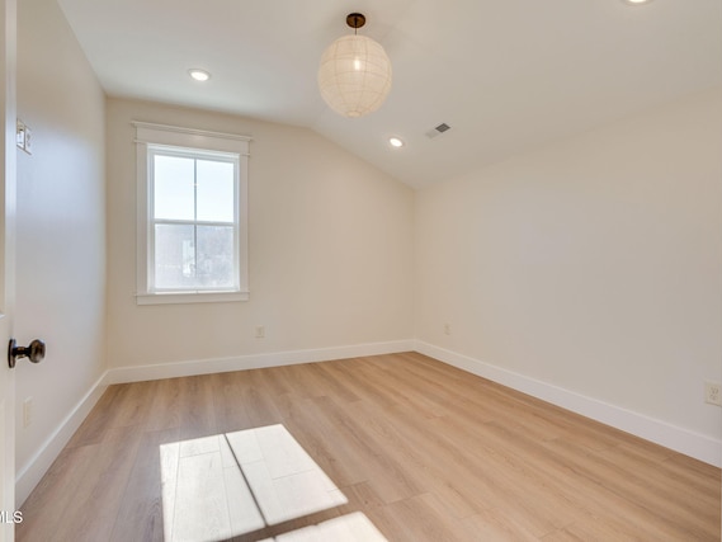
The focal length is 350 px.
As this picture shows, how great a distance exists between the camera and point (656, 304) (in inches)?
86.5

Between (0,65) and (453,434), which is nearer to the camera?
(0,65)

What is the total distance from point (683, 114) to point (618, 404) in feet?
6.07

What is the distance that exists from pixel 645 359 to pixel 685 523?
1005 millimetres

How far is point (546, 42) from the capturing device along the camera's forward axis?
6.67 ft

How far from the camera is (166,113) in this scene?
339 centimetres

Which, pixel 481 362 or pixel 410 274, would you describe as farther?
pixel 410 274

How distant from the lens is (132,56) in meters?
2.59

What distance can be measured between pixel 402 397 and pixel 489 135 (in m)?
2.31

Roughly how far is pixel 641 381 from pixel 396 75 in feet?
8.91

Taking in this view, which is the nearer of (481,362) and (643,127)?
(643,127)

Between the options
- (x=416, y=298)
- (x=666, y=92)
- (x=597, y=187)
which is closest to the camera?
(x=666, y=92)

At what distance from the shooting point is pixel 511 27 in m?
2.02

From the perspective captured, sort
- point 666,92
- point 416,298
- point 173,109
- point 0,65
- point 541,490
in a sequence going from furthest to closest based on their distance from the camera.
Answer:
point 416,298 → point 173,109 → point 666,92 → point 541,490 → point 0,65

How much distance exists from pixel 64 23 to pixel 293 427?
2.95 m

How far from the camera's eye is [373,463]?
6.41 ft

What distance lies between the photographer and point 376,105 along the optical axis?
208 centimetres

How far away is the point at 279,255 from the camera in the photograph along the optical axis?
3833mm

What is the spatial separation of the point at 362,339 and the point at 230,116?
284 cm

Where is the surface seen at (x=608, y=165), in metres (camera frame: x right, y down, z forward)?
(1.71, -0.73, 2.43)

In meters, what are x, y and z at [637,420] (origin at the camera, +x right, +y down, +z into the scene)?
(1.78, 0.96, 2.26)

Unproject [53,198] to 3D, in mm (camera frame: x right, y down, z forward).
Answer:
(-1767, -415, 2028)

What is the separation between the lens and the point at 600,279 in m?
2.48
